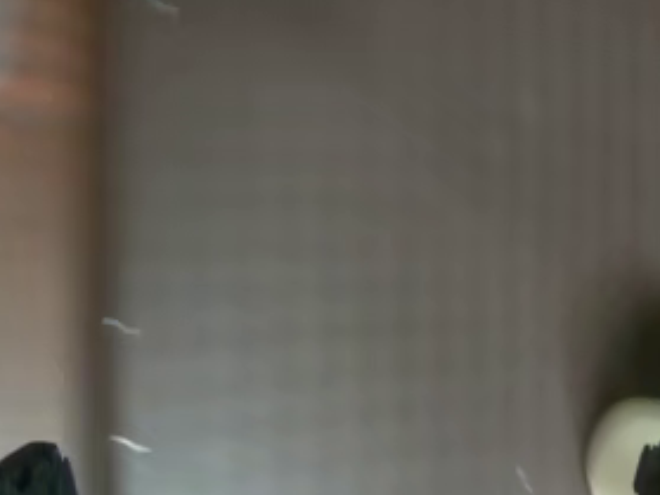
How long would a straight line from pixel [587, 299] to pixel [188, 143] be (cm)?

roughly 20.1 cm

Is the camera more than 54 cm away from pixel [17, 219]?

no

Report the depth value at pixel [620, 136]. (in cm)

roughly 36.6 cm

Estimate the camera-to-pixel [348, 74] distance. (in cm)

roughly 31.6 cm

